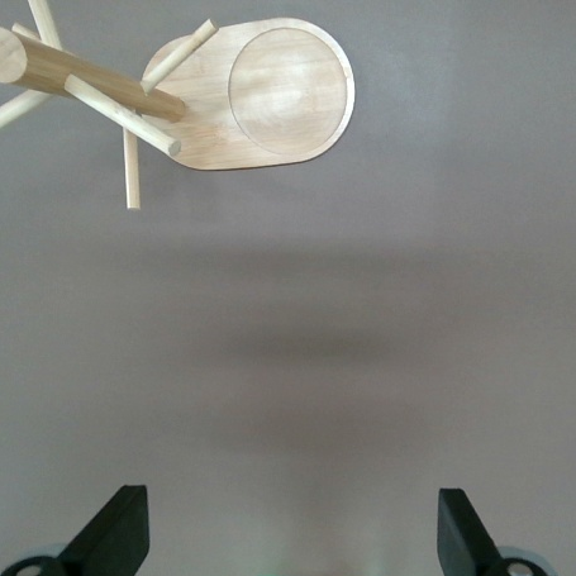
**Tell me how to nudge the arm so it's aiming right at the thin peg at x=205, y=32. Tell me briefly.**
Approximately 0.079m left and 0.248m up.

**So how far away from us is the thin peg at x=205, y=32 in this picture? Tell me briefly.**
0.357m from the camera.

